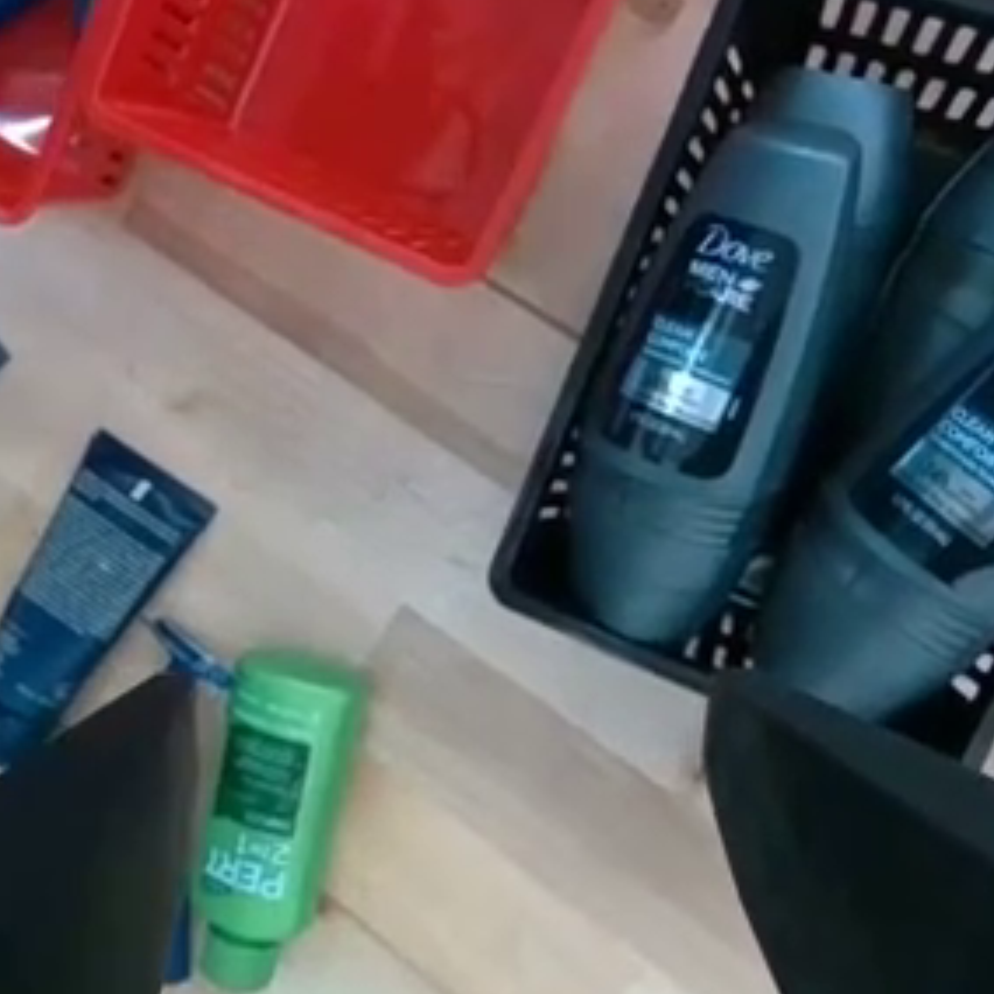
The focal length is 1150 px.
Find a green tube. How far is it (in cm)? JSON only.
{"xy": [271, 813], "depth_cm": 31.9}
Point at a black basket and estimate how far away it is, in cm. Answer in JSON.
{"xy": [544, 575], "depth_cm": 26.7}
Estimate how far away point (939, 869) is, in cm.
7.8
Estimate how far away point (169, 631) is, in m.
0.337
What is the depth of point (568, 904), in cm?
32.4
